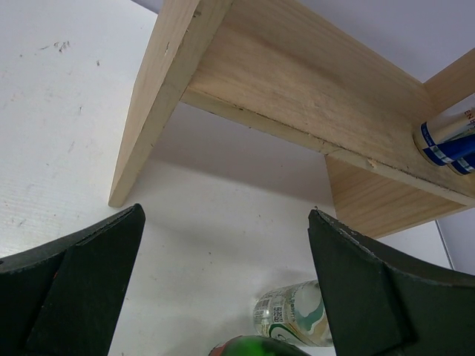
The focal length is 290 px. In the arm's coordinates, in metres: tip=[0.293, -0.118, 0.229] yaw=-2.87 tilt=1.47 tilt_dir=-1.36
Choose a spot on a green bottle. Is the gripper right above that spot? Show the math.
Green bottle: pixel (241, 345)
Spot straight below the gripper: (125, 289)
Gap right in the image ~ 0.099 m
Gap up in the image ~ -0.051 m
Image right, in the arm's axes = (cos(yaw), sin(yaw)) = (cos(-2.87), sin(-2.87)) = (-0.963, -0.268)
Image up, in the arm's axes = (-sin(yaw), cos(yaw)) = (0.268, -0.963)
Move = gap right * image right + gap up * image up = 0.099 * (-0.963, -0.268) + (-0.051) * (0.268, -0.963) = (-0.109, 0.023) m
Goal = tip + move = (0.293, -0.118) + (-0.109, 0.023) = (0.184, -0.095) m
Distance to move = sqrt((-0.109)**2 + 0.023**2) = 0.111 m
Lined up (within 0.02 m)? 0.111 >= 0.02, so no
